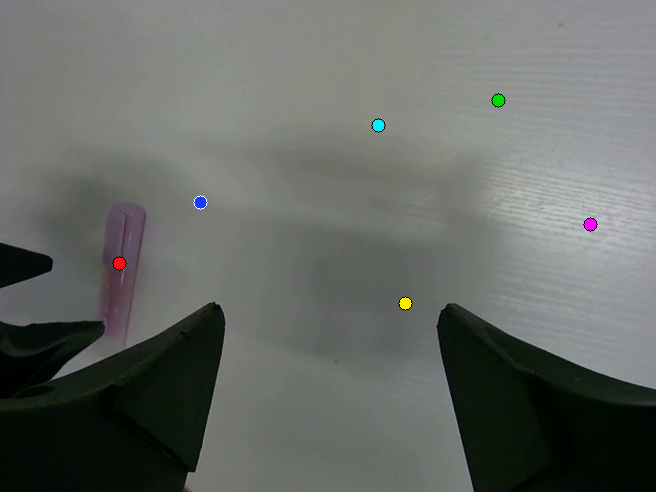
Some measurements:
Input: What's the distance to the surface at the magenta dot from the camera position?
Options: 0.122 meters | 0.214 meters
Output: 0.214 meters
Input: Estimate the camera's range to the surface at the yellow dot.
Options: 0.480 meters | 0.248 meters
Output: 0.248 meters
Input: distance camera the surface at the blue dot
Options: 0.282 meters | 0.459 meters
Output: 0.282 meters
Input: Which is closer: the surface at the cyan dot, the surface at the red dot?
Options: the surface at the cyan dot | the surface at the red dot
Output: the surface at the cyan dot
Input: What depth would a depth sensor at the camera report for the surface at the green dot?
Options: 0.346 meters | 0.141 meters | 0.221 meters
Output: 0.221 meters
